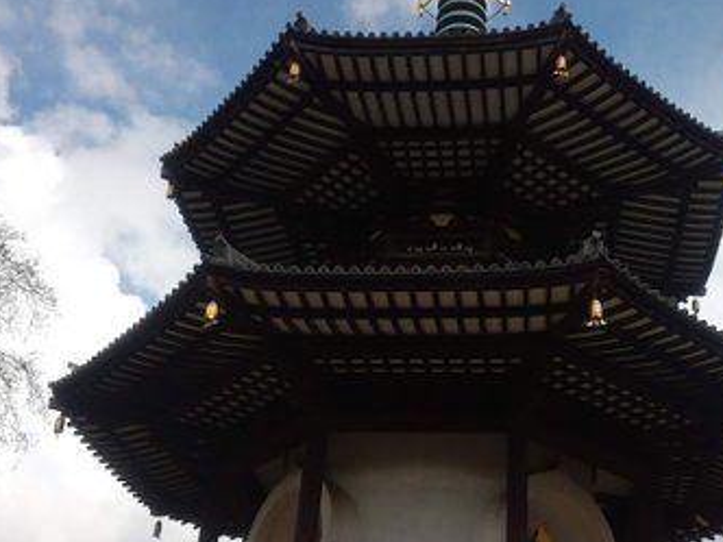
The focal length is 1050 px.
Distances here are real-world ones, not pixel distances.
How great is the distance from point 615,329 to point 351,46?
5.98 metres

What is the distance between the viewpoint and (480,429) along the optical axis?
16.6 m

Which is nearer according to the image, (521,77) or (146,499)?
(521,77)

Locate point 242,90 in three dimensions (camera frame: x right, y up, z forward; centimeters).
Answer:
(-196, 301, 1780)

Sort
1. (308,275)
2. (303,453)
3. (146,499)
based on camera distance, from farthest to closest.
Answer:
1. (146,499)
2. (303,453)
3. (308,275)

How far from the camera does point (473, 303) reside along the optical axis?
578 inches

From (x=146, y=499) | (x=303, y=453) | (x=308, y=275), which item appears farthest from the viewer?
(x=146, y=499)

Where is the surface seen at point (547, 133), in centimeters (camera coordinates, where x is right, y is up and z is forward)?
(315, 232, 1774)

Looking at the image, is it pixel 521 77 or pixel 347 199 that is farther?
pixel 347 199

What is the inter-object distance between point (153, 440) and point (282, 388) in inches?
136

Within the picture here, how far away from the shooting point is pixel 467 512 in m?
16.7

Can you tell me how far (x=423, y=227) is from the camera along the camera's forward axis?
19.1 m

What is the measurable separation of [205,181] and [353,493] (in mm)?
6407

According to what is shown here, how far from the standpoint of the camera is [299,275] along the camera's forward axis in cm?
1457

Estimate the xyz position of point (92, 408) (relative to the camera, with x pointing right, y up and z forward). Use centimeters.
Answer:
(-458, -235, 1829)

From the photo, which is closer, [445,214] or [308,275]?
[308,275]

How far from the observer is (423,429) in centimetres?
1682

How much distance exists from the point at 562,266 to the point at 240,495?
9.36m

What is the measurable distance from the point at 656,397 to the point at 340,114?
6976 millimetres

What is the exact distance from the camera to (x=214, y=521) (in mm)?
20380

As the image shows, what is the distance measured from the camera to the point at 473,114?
690 inches

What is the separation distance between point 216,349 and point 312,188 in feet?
13.5

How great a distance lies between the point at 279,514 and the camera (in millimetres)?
18782
